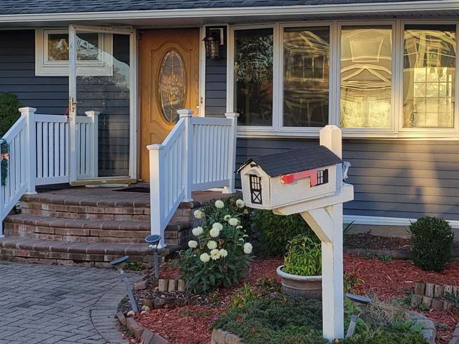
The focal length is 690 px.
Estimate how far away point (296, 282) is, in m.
5.10
